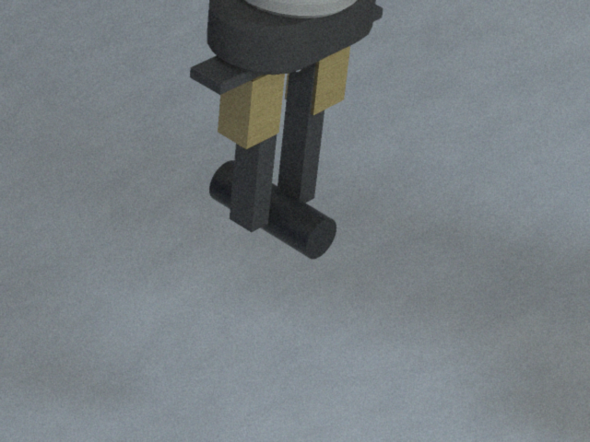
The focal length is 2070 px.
Check if the spot at (227,99) is closer to camera than the spot at (204,47). Yes or no?
Yes
Check if the spot at (200,38) is closer to camera than the cylinder at pixel (283,215). Yes or no?
No
Check if the spot at (258,10) is closer to camera than the spot at (307,427). Yes or no?
Yes
Check if the spot at (396,133) is closer to camera than the spot at (94,85). Yes or no?
Yes
Measure the spot at (396,133) to the cylinder at pixel (283,215), straight line. Give it in m.
I'd say 0.54 m.
